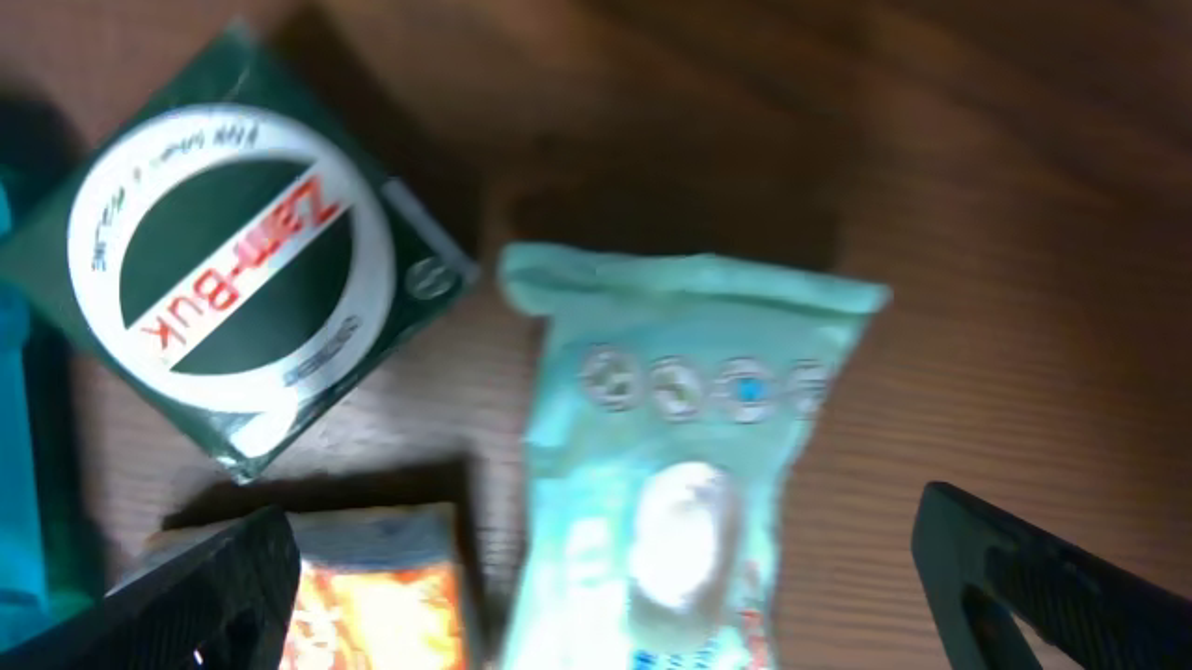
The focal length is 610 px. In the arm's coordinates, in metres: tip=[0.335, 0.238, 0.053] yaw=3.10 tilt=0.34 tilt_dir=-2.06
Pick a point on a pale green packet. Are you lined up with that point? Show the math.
Pale green packet: pixel (680, 464)
Spot straight below the gripper: (565, 475)
Gap right in the image: about 0.025 m
Gap up in the image: about 0.002 m
Image right, in the arm's axes = (cos(yaw), sin(yaw)) = (cos(3.10), sin(3.10)) = (-0.999, 0.042)
Image up, in the arm's axes = (-sin(yaw), cos(yaw)) = (-0.042, -0.999)
Move = gap right * image right + gap up * image up = 0.025 * (-0.999, 0.042) + 0.002 * (-0.042, -0.999) = (-0.025, -0.001) m
Target = tip + move = (0.335, 0.238) + (-0.025, -0.001) = (0.310, 0.237) m
Distance to move = sqrt((-0.025)^2 + (-0.001)^2) = 0.025 m
Lined up (within 0.02 m)? 0.025 >= 0.02, so no
